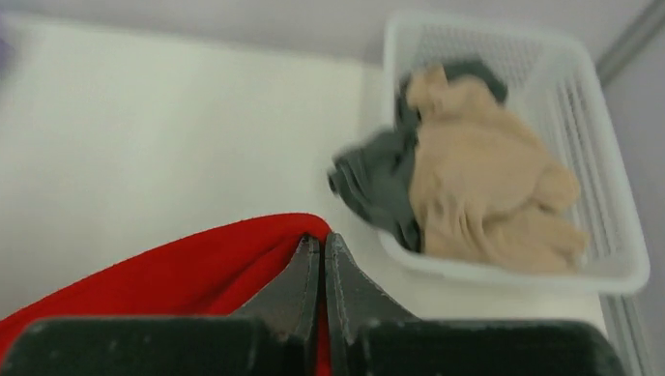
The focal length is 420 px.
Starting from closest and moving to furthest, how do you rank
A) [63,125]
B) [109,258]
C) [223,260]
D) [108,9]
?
[223,260], [109,258], [63,125], [108,9]

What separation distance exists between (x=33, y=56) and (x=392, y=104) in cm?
50.7

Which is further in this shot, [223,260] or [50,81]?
[50,81]

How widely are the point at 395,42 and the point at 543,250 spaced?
303 mm

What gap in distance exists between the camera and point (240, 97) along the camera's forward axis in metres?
0.58

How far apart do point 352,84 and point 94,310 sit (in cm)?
51.9

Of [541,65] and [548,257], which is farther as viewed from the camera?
[541,65]

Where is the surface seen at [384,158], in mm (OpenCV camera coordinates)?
(51, -30, 417)

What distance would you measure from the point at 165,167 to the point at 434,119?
1.081 ft

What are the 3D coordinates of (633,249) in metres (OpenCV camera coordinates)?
(0.297, 0.061, 0.411)

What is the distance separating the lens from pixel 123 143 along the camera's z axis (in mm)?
525

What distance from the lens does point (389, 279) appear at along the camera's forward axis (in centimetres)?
47.5

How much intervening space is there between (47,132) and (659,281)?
779 millimetres

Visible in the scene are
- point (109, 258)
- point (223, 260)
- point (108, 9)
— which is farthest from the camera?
point (108, 9)

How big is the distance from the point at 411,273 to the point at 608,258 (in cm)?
20.1

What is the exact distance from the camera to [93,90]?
1.838 feet

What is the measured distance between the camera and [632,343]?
0.49 meters

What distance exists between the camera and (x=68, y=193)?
1.586 feet

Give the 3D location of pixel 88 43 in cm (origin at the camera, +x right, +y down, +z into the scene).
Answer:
(-35.4, -21.0, 60.0)

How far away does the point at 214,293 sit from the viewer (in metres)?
0.15

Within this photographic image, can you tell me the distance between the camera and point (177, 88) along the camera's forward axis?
577 mm

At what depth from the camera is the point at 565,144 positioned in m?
0.52

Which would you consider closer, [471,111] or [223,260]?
[223,260]
